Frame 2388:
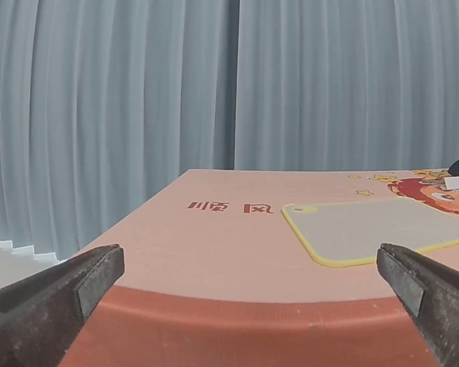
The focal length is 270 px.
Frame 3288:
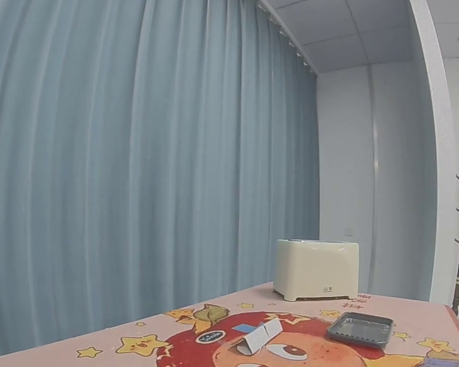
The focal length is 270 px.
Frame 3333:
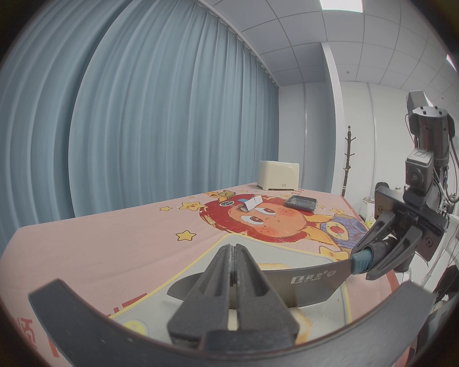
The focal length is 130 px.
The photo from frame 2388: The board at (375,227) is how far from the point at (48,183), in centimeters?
161.8 cm
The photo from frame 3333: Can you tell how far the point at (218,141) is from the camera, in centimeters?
125.9 cm
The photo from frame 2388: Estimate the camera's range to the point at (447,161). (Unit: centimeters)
117.5 cm
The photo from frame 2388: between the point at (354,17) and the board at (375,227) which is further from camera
The point at (354,17)
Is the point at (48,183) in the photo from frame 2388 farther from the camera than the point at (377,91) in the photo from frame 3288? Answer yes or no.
No
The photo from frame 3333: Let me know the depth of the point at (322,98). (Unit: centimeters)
194.1 cm
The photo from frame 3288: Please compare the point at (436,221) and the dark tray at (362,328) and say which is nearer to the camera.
The dark tray at (362,328)
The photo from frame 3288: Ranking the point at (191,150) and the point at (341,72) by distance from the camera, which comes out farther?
The point at (341,72)
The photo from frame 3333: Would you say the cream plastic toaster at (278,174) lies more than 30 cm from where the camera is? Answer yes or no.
Yes
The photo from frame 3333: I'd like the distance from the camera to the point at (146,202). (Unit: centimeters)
78.1 cm
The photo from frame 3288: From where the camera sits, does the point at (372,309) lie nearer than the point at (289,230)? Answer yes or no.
Yes
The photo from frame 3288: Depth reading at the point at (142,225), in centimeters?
108.9 cm
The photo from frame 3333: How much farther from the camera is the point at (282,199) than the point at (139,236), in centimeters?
29.5 cm
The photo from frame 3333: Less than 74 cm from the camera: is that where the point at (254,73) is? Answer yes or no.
No
